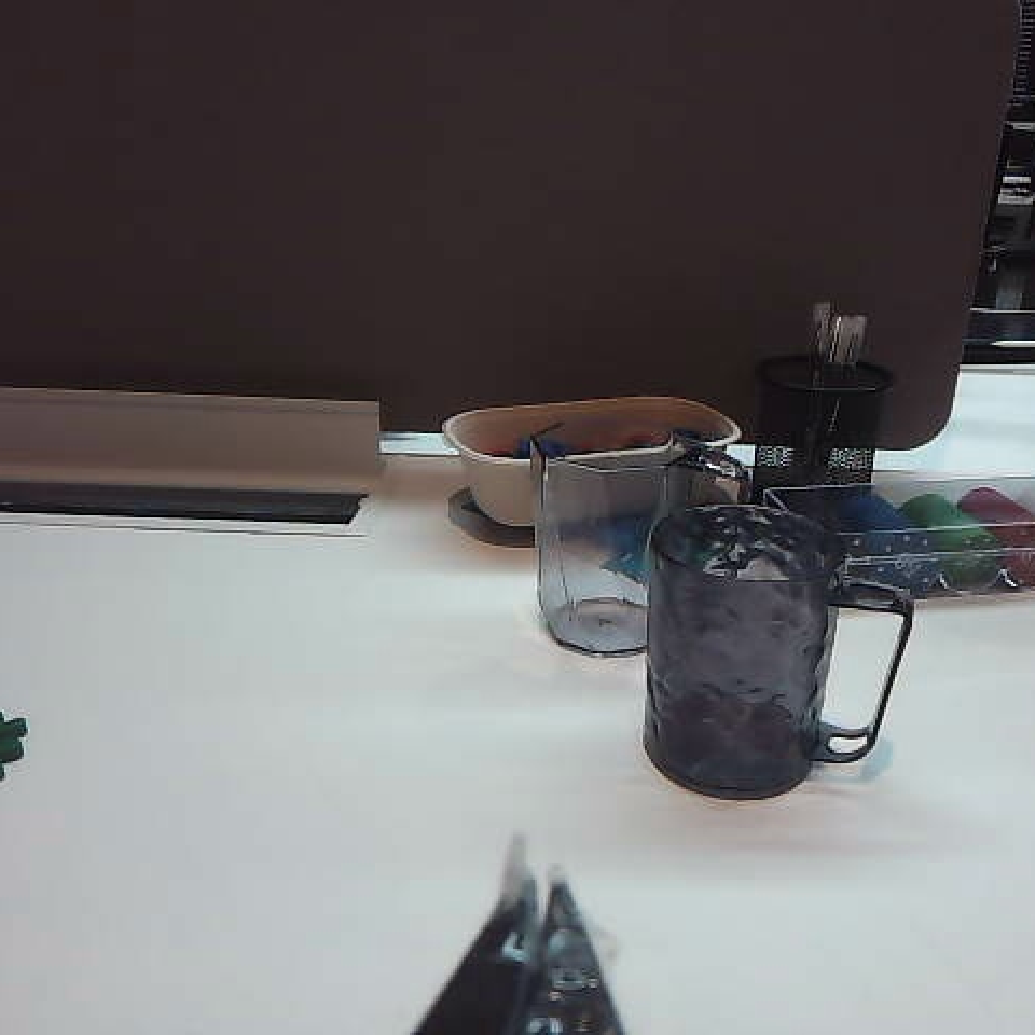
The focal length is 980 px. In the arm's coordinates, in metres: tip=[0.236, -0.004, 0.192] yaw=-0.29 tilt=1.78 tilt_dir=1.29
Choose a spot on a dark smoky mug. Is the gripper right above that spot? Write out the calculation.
Dark smoky mug: pixel (749, 587)
Going straight down, the gripper lands: below the picture
Error right in the picture: about 0.050 m
Error up in the picture: about 0.250 m
Picture right, in the arm's axes = (cos(yaw), sin(yaw)) = (cos(-0.29), sin(-0.29)) = (0.958, -0.286)
Picture up, in the arm's axes = (-sin(yaw), cos(yaw)) = (0.286, 0.958)
Move = error right * picture right + error up * picture up = 0.050 * (0.958, -0.286) + 0.250 * (0.286, 0.958) = (0.119, 0.225) m
New position = tip + move = (0.236, -0.004) + (0.119, 0.225) = (0.355, 0.221) m
Distance to move = sqrt(0.119^2 + 0.225^2) = 0.255 m
Lined up (within 0.02 m)? 0.255 >= 0.02, so no
